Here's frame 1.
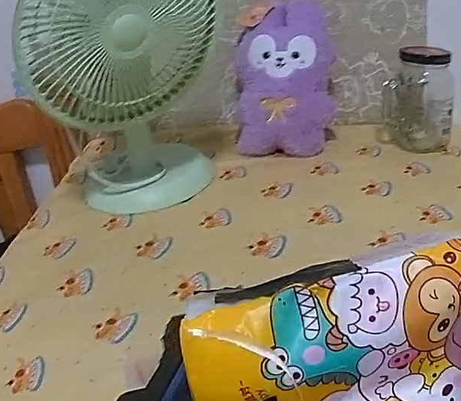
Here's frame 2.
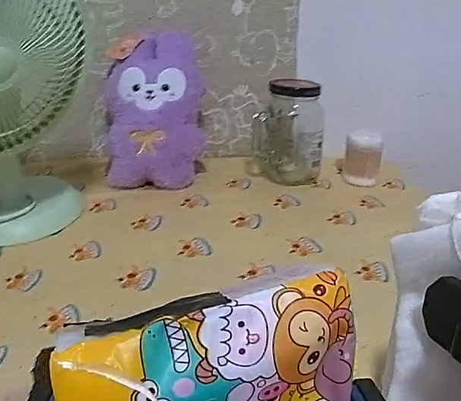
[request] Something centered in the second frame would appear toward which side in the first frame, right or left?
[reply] right
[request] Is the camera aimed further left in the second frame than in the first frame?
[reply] no
